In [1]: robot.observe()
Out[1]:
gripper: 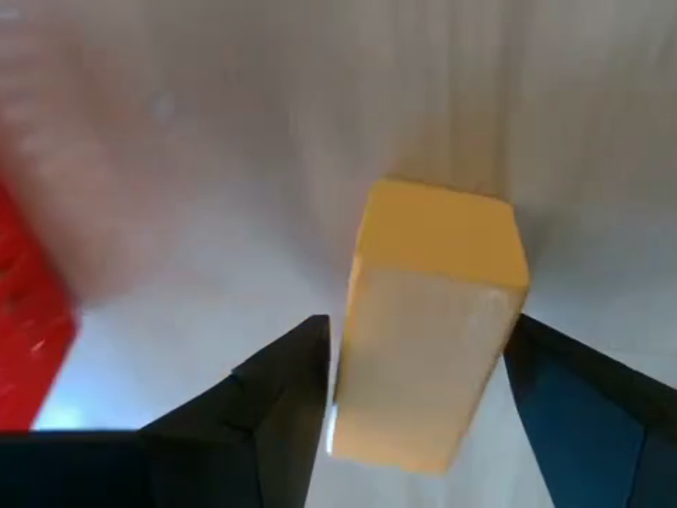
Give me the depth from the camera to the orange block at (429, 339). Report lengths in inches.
Depth: 3.2 in.

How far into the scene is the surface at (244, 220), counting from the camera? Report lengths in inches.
Maybe 4.3 in.

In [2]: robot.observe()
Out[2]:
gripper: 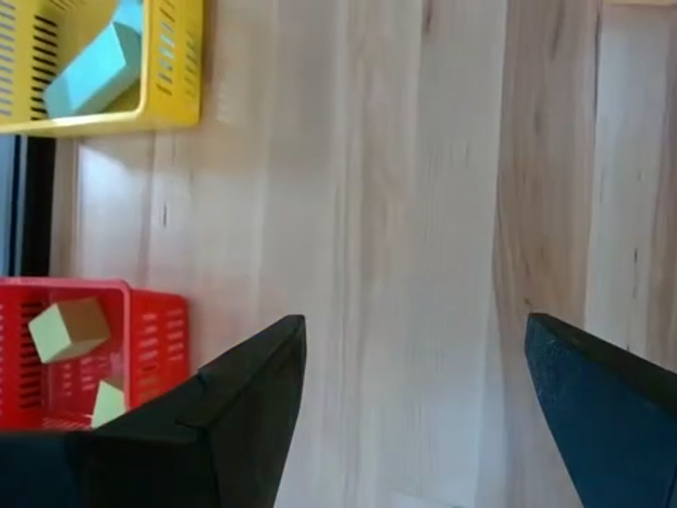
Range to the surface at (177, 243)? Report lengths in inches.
Approximately 12.1 in.

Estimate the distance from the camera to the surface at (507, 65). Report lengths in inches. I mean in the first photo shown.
Around 3.1 in.

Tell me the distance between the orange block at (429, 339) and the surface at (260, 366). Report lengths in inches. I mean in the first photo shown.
I'd say 1.2 in.

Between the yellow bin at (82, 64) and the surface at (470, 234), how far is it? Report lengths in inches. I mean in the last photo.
Just about 10.5 in.

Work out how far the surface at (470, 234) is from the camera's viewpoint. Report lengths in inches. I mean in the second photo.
Its depth is about 8.9 in.

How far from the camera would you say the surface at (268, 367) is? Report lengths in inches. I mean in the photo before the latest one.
3.1 in, roughly.

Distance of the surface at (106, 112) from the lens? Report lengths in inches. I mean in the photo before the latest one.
It's 4.0 in away.

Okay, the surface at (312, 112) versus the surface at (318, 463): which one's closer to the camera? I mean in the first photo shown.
The surface at (312, 112), by the look of it.

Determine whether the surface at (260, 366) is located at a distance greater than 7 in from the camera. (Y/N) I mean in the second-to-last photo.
N

